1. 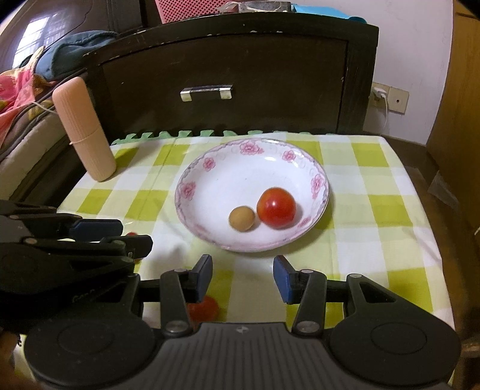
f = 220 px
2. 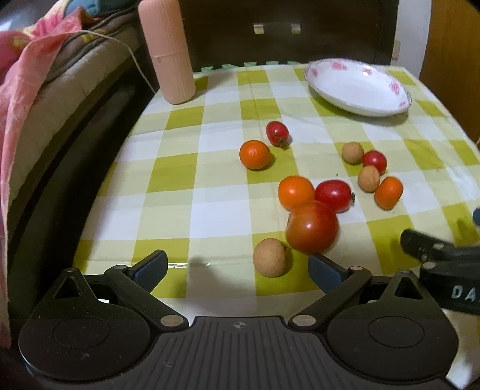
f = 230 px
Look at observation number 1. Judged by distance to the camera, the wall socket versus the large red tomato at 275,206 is farther.
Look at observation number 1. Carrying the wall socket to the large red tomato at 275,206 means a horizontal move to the left in the frame.
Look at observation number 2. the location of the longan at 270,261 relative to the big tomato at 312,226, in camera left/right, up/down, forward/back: 1.2 in to the left, 1.0 in down and 0.0 in back
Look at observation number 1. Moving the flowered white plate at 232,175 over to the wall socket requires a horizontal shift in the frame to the right.
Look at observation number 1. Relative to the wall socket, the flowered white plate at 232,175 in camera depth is closer.
